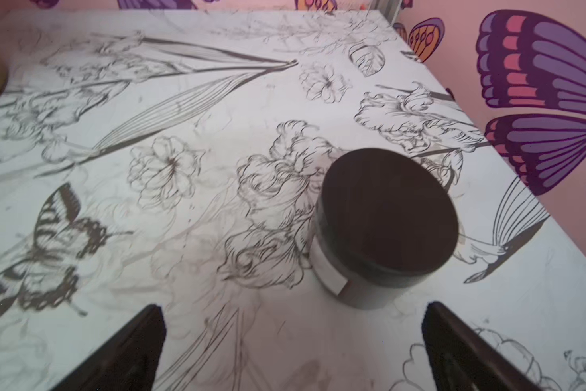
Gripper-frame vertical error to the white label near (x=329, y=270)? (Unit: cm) down 2.3 centimetres
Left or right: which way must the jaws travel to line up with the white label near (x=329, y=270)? right
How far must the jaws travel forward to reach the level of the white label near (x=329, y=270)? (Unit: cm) 4.4 centimetres
